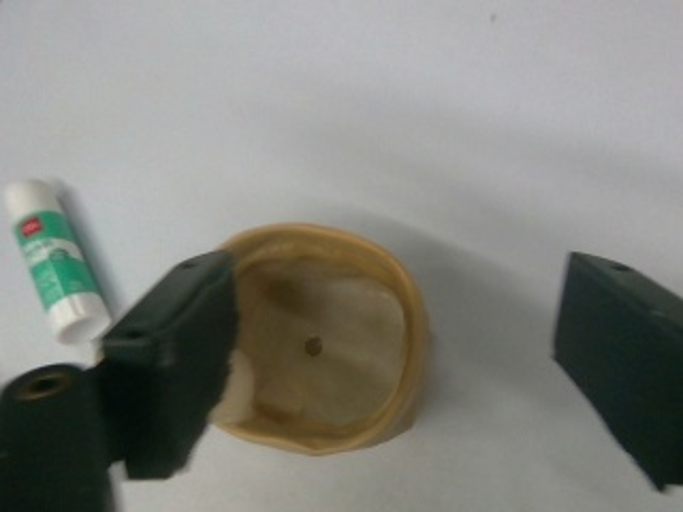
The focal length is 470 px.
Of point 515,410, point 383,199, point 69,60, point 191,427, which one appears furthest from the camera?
point 69,60

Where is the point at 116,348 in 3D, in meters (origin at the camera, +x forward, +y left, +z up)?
(0.066, 0.032, -0.013)

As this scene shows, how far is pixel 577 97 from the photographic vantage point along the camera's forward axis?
0.213 meters

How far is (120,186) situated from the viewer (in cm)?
26.7

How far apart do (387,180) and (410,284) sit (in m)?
0.105

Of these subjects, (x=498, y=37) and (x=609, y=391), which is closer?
(x=609, y=391)

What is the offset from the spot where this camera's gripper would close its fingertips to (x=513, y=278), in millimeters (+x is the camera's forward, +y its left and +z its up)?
(85, -63, -3)

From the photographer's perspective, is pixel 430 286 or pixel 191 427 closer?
pixel 191 427

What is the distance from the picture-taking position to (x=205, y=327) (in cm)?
8.0

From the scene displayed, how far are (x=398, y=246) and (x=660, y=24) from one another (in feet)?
0.530

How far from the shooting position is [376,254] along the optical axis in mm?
137

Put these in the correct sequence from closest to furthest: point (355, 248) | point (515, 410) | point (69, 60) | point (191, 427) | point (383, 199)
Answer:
1. point (191, 427)
2. point (355, 248)
3. point (515, 410)
4. point (383, 199)
5. point (69, 60)

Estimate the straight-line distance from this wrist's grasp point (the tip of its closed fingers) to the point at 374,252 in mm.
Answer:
26

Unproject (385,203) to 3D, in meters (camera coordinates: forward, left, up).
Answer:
(0.222, -0.021, 0.025)

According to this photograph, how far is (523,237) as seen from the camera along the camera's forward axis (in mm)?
201

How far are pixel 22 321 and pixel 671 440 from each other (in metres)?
0.293

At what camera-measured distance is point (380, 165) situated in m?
0.229

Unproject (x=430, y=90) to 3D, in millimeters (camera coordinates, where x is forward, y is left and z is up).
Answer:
(234, -45, 84)

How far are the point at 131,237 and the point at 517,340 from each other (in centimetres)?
20.3

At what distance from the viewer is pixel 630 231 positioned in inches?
7.50

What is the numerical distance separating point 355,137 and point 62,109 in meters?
0.197

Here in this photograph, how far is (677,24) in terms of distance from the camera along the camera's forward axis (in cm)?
21.1

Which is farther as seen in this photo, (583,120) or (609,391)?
(583,120)

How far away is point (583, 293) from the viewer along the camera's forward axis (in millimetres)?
86

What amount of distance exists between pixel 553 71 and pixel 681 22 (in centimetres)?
6.0

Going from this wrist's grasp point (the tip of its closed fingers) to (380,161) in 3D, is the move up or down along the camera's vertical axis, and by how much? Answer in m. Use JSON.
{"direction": "up", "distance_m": 0.053}

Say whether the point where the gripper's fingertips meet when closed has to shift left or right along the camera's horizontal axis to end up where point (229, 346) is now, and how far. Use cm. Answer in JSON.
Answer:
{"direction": "left", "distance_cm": 3.3}
